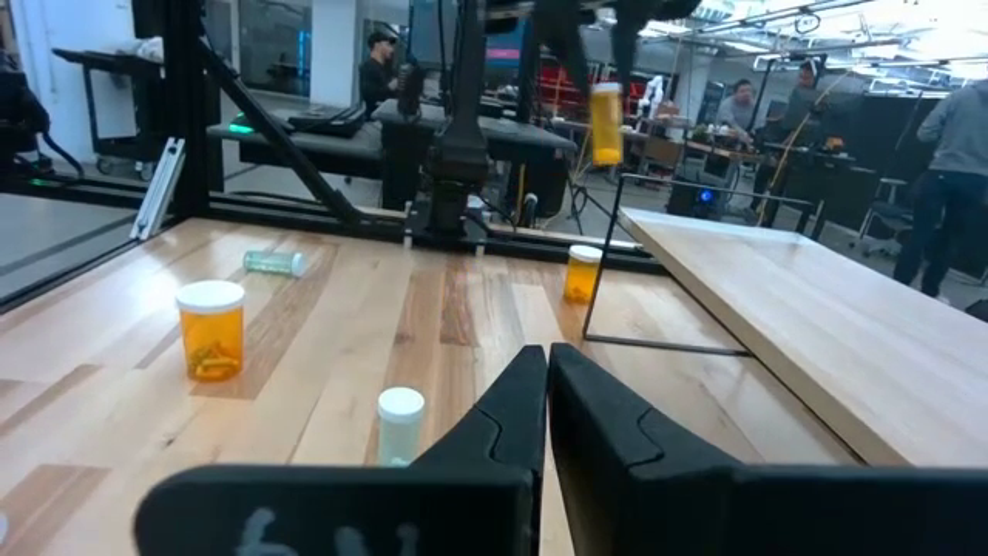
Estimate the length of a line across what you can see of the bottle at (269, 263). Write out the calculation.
Real size ~ 7.2 cm
Opposite edges: (243, 262), (304, 265)
Apparent size = sqrt((304 - 243)**2 + (265 - 262)**2) = 61 px
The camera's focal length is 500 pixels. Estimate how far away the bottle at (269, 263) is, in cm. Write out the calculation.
Depth = focal length * real size / apparent size = 500 * 7.2 / 61 = 59.0 cm
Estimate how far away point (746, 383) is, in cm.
51.1
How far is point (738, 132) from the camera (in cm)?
451.4
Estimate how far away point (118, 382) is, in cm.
35.7
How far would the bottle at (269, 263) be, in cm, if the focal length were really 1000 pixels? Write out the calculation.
Depth = focal length * real size / apparent size = 1000 * 7.2 / 61 = 118.0 cm
